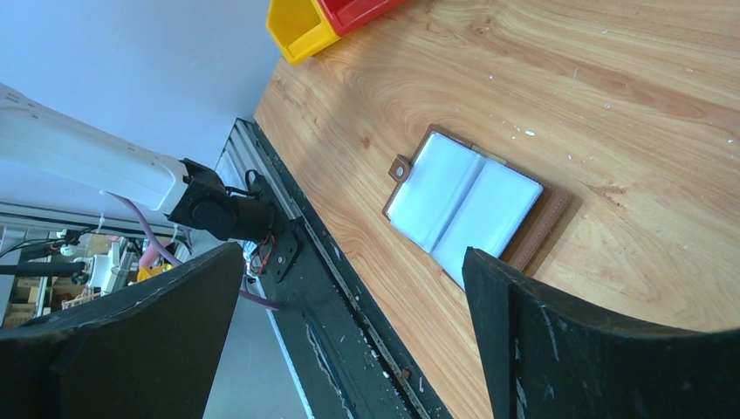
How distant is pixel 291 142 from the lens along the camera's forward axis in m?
0.58

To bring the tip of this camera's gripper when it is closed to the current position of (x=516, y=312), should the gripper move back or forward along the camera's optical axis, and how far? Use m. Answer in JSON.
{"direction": "back", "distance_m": 0.054}

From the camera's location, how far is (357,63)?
19.27 inches

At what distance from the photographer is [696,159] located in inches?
8.37

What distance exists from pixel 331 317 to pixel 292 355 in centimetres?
8.4

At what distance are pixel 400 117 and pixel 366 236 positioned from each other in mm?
135

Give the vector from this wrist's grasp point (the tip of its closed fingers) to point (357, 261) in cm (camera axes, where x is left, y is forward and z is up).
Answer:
(0.4, 26.4, -4.1)

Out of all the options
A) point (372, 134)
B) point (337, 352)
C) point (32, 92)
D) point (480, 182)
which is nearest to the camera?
point (480, 182)

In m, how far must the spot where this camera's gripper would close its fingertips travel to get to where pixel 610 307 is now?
0.18

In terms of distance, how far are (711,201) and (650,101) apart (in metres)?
0.07

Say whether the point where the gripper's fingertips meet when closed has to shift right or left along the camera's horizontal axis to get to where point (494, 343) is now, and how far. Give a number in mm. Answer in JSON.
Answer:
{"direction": "right", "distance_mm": 44}

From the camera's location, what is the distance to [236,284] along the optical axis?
0.465ft

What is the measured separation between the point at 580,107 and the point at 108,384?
0.30 metres

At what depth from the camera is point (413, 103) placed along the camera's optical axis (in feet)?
1.30

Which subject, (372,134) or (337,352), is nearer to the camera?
(337,352)

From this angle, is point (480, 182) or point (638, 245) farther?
point (480, 182)

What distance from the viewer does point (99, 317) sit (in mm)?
76

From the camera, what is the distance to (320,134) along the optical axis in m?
0.52

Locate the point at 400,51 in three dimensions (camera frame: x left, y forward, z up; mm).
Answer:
(-40, 428, 178)

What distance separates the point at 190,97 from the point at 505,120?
0.61 m

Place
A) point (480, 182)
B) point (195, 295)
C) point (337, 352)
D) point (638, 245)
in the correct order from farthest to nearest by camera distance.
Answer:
point (337, 352)
point (480, 182)
point (638, 245)
point (195, 295)

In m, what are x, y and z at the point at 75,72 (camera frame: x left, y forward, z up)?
(0.474, 0.604, 0.219)

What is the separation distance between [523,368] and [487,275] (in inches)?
1.26

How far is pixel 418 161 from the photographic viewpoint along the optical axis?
0.36 meters

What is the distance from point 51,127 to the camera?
0.36 m

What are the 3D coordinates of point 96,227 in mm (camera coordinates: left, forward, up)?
(633, 870, -47)

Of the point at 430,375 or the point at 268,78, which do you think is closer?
the point at 430,375
